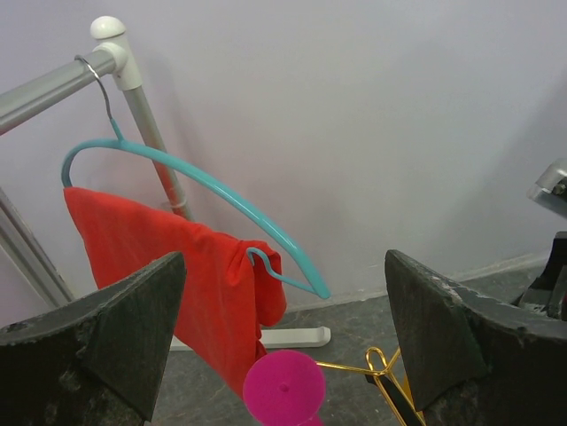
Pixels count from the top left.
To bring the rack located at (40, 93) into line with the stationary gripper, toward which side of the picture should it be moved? Right.
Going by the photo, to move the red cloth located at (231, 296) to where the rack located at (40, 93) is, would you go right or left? Left.
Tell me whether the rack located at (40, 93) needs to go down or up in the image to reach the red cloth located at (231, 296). Down.
